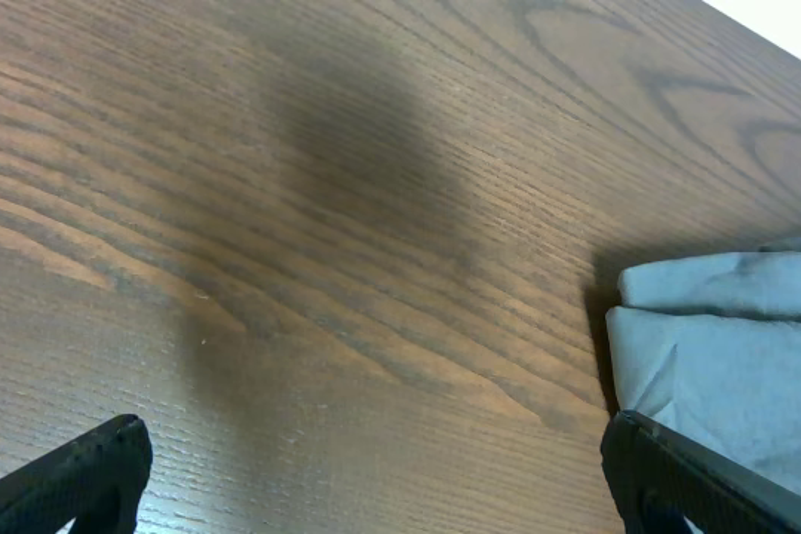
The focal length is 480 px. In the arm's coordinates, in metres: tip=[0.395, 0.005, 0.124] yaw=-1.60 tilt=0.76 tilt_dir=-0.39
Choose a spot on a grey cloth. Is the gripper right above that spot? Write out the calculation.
Grey cloth: pixel (766, 398)
Where the gripper would land: (280, 408)
Gap right in the image ≈ 0.268 m
Gap up in the image ≈ 0.007 m
Image right, in the arm's axes = (cos(yaw), sin(yaw)) = (cos(-1.60), sin(-1.60)) = (-0.029, -1.000)
Image up, in the arm's axes = (-sin(yaw), cos(yaw)) = (1.000, -0.029)
Move = gap right · image right + gap up · image up = 0.268 · (-0.029, -1.000) + 0.007 · (1.000, -0.029) = (-0.001, -0.268) m
Goal = tip + move = (0.395, 0.005) + (-0.001, -0.268) = (0.394, -0.263) m
Distance to move = √((-0.001)² + (-0.268)²) = 0.268 m
Lined up (within 0.02 m)? 0.268 ≥ 0.02, so no
